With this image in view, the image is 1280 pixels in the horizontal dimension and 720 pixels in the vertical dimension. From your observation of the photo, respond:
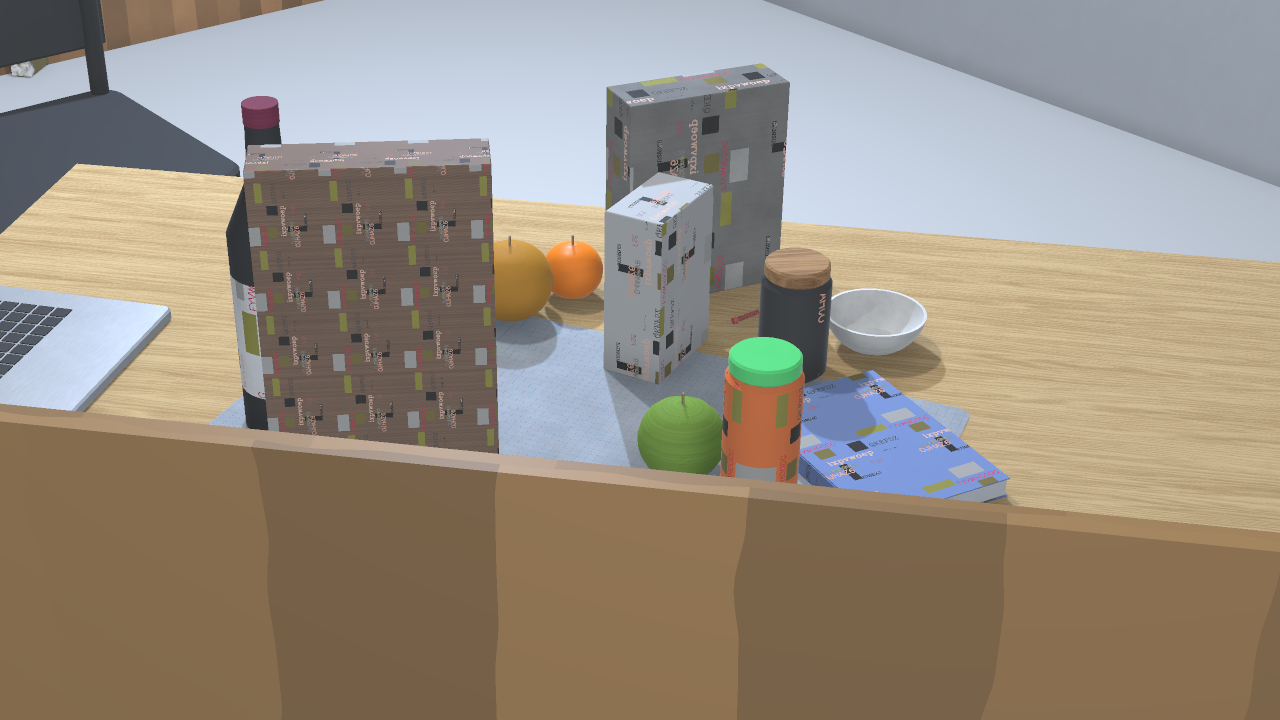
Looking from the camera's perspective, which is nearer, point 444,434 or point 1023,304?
point 444,434

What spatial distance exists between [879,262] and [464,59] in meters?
2.507

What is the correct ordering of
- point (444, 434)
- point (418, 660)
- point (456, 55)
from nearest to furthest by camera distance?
point (418, 660)
point (444, 434)
point (456, 55)

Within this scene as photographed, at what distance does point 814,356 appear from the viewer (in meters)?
1.680

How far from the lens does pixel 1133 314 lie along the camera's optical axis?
183.0cm

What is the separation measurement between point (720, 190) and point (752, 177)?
36mm

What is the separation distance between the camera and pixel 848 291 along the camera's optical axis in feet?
5.860

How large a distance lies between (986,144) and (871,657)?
289.1 cm

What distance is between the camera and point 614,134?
1763 millimetres

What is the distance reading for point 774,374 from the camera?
1416 mm

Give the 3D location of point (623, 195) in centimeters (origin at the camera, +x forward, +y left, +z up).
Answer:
(177.3, 1.6, 16.1)

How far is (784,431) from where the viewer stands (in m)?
1.443

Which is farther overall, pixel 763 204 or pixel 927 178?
pixel 927 178

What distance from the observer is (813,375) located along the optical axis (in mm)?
1691

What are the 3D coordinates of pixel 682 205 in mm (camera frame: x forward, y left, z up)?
(1647, -39, 140)

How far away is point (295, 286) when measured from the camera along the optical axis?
141.6 centimetres

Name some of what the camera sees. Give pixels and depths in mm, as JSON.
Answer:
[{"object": "box", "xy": [657, 276], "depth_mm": 1637}]

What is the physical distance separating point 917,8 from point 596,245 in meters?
2.540
